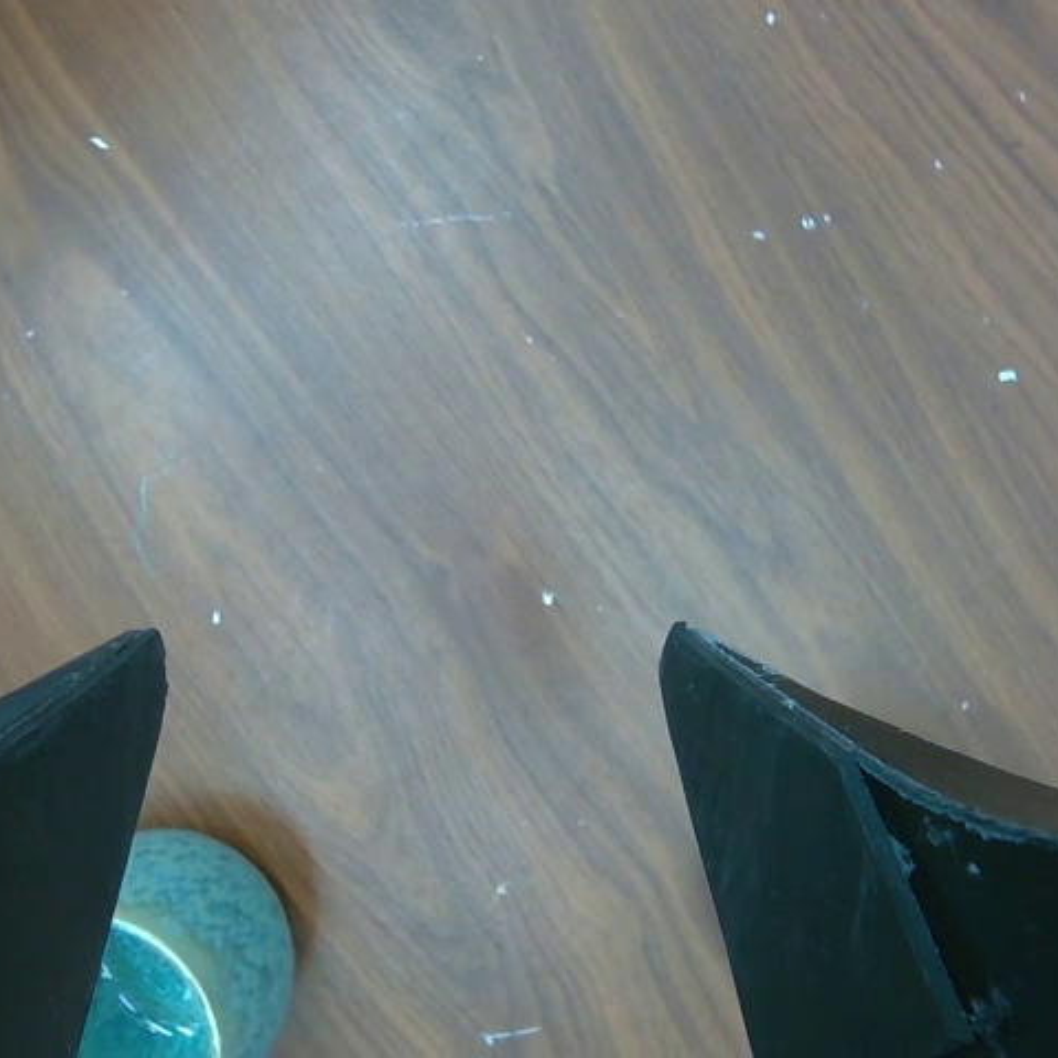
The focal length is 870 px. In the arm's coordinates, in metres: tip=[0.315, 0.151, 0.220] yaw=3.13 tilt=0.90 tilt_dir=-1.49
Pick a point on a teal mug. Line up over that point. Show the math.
Teal mug: at (197, 959)
Going straight down, the gripper lands at: (477, 594)
Gap right in the image ≈ -0.091 m
Gap up in the image ≈ -0.121 m
Image right, in the arm's axes = (cos(yaw), sin(yaw)) = (cos(3.13), sin(3.13)) = (-1.000, 0.012)
Image up, in the arm's axes = (-sin(yaw), cos(yaw)) = (-0.012, -1.000)
Move = gap right × image right + gap up × image up = -0.091 × (-1.000, 0.012) + (-0.121) × (-0.012, -1.000) = (0.092, 0.120) m
Target = tip + move = (0.315, 0.151) + (0.092, 0.120) = (0.407, 0.271) m
Length of the move = √(0.092² + 0.120²) = 0.151 m
Lined up before moving (within 0.02 m)? 0.151 ≥ 0.02, so no
